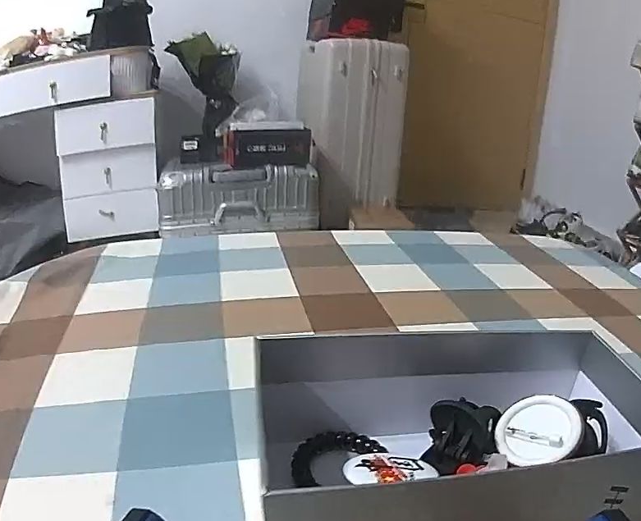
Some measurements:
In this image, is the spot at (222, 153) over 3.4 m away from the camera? No
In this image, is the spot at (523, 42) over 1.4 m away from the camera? Yes
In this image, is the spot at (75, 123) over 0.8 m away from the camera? Yes
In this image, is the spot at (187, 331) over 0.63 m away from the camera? No
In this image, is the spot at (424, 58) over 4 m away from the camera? No
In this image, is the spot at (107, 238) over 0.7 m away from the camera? Yes
